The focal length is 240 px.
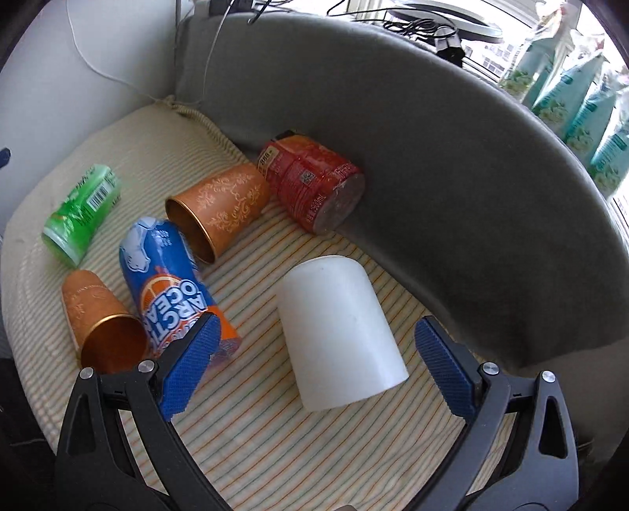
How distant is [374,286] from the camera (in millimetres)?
222

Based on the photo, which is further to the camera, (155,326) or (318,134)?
(318,134)

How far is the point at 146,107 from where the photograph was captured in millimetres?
364

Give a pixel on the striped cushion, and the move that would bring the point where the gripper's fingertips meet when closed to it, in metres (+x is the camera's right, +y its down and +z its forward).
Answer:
(275,440), offset (-0.032, 0.109, 0.010)

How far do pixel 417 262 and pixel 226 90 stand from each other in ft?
1.132

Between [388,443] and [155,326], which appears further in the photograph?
[388,443]

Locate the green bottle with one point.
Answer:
(79,212)

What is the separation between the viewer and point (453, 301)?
0.778ft

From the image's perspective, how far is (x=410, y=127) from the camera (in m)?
0.172

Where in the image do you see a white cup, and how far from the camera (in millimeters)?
(338, 330), 129 millimeters

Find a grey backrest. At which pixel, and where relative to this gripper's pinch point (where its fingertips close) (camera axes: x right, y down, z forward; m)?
(452, 165), offset (0.110, -0.104, 0.038)

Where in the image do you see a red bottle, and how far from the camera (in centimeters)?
(313, 179), 20.4 centimeters

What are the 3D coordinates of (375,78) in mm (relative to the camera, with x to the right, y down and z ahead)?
(49, -144, 162)

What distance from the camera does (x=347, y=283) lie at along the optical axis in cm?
14.7

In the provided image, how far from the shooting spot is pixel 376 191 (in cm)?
23.3

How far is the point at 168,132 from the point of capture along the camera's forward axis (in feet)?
1.039

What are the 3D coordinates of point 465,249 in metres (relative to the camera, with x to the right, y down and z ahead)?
(0.142, 0.000, 0.199)

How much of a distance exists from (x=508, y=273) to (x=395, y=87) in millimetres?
195

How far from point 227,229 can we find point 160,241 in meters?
0.056

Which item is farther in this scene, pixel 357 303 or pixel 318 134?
pixel 318 134

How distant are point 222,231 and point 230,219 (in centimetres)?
1.3

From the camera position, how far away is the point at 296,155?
21.5 cm
